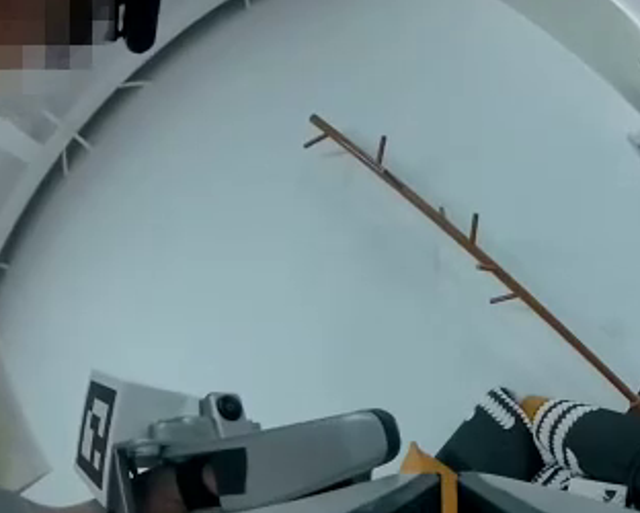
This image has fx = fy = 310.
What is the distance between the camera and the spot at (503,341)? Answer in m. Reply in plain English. In this image, the depth of the spot at (503,341) is roughly 0.901 m.
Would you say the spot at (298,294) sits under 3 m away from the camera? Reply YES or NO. YES
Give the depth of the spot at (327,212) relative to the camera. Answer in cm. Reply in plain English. The depth of the spot at (327,212) is 116.6 cm.
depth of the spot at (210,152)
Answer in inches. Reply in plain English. The spot at (210,152) lies at roughly 53.4 in from the camera.
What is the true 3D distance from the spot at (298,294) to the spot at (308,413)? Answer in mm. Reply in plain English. The direct distance between the spot at (298,294) and the spot at (308,413) works out to 402 mm.
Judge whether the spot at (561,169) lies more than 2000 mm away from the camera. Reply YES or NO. NO
